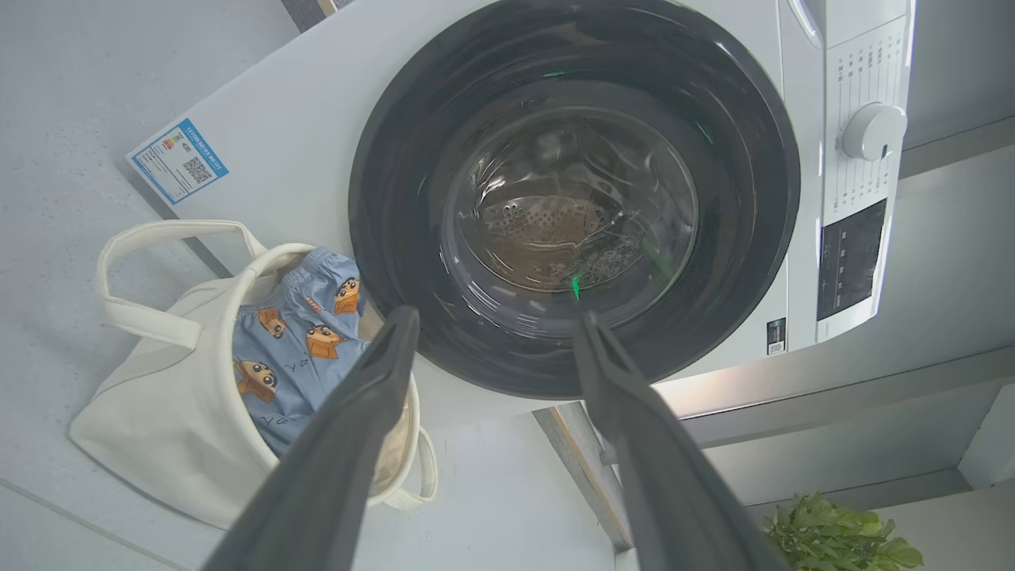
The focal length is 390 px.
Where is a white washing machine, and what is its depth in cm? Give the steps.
Pixel: (618, 157)
Edges: (176, 212), (891, 212)
Size in the image = 891 - 176 = 715 px
Physical size: about 85.9 cm
Depth = focal length * physical size / size in the image = 390 * 85.9 / 715 = 46.9 cm
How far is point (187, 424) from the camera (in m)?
0.311
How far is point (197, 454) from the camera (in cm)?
32.5
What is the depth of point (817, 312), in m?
0.515
